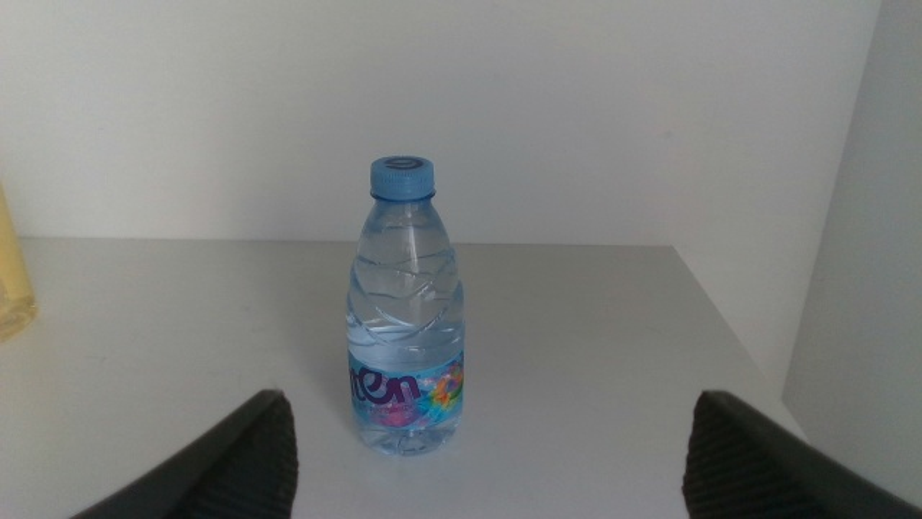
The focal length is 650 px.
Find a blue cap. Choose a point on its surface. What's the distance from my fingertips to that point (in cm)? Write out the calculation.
Where the fingertips would meet: at (497, 432), depth: about 11.9 cm
Blue cap: at (401, 173), depth: about 31.9 cm
Forward = object depth - fingertip depth = 31.9 - 11.9 = 20.0 cm
Right of the fingertips: about -3.6 cm
Down from the fingertips: about -7.3 cm
Total distance = sqrt(forward^2 + right^2 + down^2) = sqrt(20.0^2 + (-3.6)^2 + (-7.3)^2) = 21.6 cm
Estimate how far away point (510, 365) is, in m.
0.46
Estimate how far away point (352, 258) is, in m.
0.62
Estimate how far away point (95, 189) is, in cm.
64.2
